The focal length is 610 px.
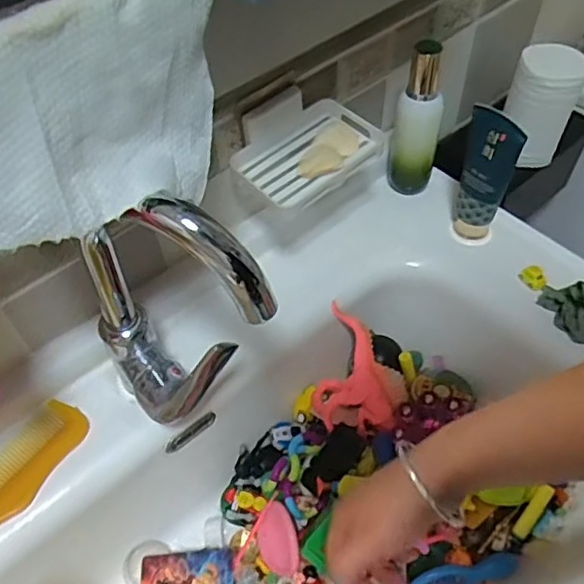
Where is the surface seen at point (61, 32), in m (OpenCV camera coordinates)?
(-0.108, -0.121, 0.284)

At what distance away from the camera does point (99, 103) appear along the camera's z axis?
1.024ft

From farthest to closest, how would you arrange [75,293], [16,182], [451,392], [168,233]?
[451,392], [75,293], [168,233], [16,182]

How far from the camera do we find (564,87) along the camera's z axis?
680 mm

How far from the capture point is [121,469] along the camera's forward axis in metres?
0.528

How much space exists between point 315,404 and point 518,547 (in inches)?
8.81

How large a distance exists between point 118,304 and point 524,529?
0.407 m

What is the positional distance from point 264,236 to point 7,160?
1.192 feet

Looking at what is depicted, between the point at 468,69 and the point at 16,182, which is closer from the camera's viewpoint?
the point at 16,182

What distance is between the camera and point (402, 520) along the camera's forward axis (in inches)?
15.28

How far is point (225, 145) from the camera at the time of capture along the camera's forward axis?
54.7 cm

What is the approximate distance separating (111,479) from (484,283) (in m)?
0.401

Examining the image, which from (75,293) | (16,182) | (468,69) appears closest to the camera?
(16,182)

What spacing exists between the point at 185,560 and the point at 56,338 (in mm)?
236

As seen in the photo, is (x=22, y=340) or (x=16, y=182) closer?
(x=16, y=182)

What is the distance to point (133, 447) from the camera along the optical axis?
0.529 metres

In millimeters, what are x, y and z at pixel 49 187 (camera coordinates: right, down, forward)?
(-121, -52, 301)

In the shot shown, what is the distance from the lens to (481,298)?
60.9 cm

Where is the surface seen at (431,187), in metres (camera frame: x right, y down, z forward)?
(0.162, -0.121, 0.703)

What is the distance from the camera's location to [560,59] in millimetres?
682

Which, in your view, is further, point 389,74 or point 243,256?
point 389,74

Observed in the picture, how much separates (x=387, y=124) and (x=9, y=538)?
0.548 meters

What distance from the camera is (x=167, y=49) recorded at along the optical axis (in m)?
0.320
